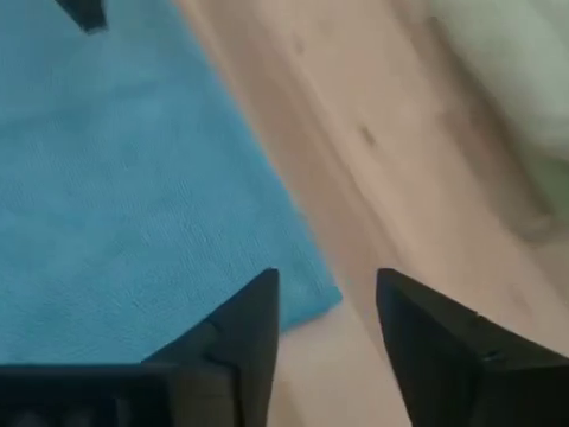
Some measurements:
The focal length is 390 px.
<question>Does the turquoise towel near (104, 212) appear on the left or right relative to the tool tip?</question>
<answer>Looks like left.</answer>
<question>What's the depth of the turquoise towel near (104, 212) in this frame?</question>
<answer>It's 0.178 m away.</answer>
